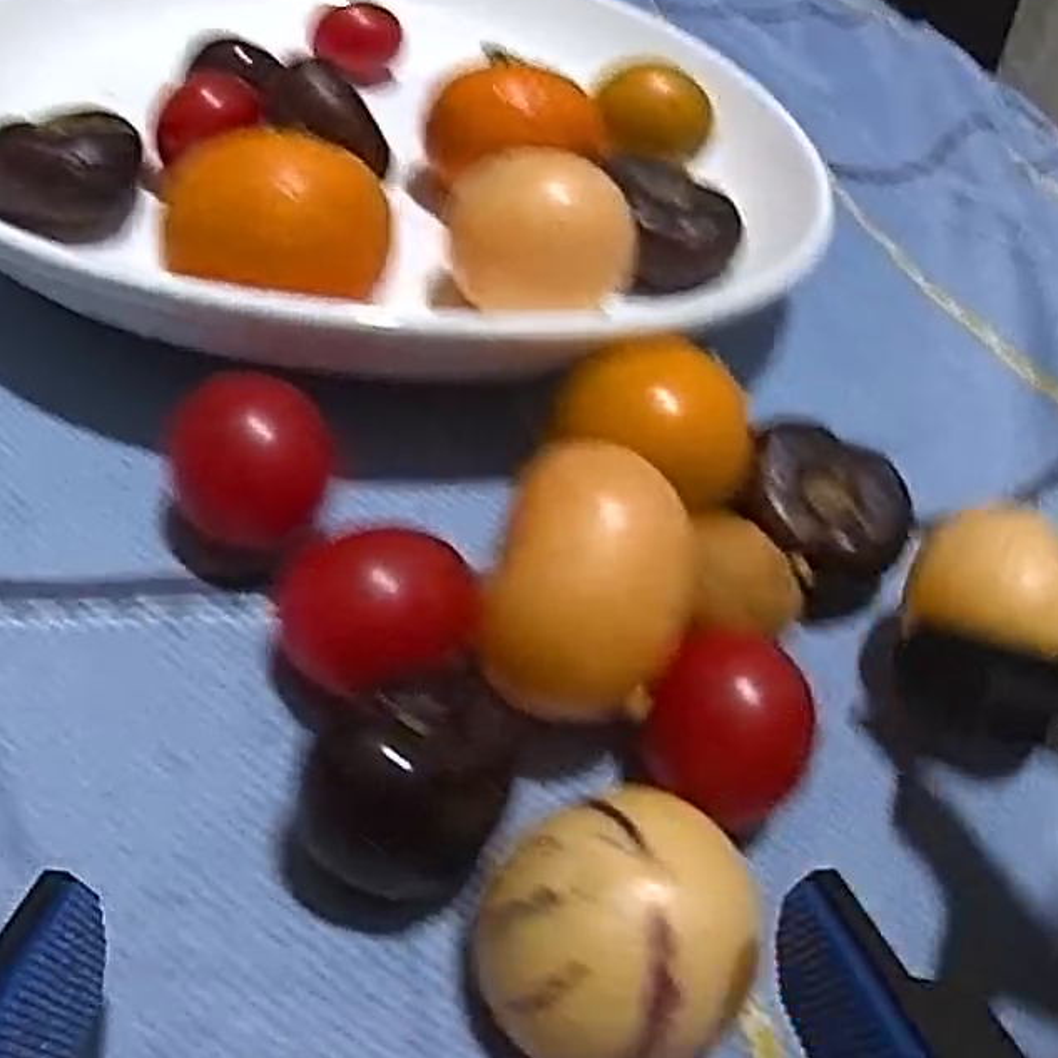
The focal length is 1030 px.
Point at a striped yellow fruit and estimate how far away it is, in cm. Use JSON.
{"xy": [614, 935], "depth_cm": 12.1}
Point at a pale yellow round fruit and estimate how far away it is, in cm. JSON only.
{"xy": [1007, 584], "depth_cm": 16.0}
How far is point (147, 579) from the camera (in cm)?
17.7
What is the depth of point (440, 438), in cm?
21.0
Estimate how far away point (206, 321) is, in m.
0.17
